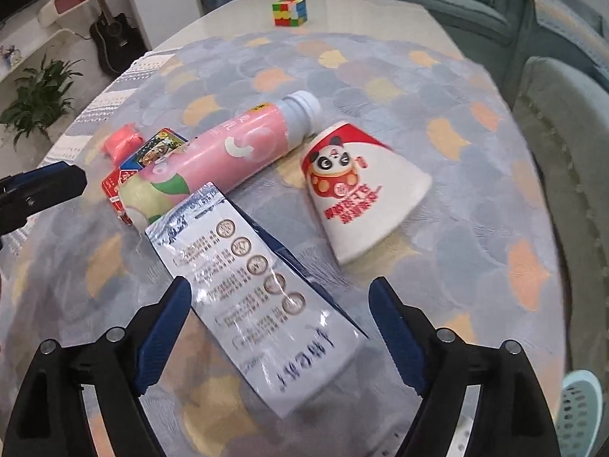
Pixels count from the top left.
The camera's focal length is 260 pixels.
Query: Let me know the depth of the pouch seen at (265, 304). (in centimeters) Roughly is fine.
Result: approximately 12 centimeters
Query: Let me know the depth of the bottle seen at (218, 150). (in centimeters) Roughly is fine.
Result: approximately 17 centimeters
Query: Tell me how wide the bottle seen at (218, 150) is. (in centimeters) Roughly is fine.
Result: approximately 5 centimeters
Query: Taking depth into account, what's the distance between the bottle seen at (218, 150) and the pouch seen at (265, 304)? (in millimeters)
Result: approximately 105 millimeters
